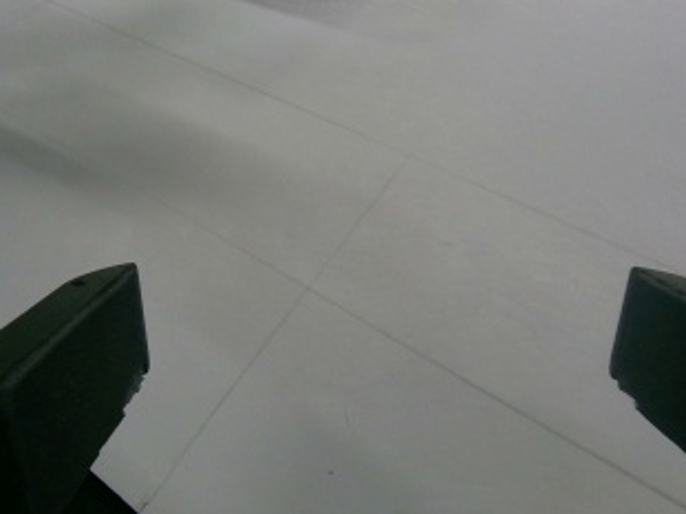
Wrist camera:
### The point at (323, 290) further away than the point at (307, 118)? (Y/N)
N

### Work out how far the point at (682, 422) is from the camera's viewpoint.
0.08 m

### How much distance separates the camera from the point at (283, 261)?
0.22 m

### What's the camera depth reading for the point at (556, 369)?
0.19 m

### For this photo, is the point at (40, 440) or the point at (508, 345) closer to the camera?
the point at (40, 440)

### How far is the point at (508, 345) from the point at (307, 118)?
0.16 m

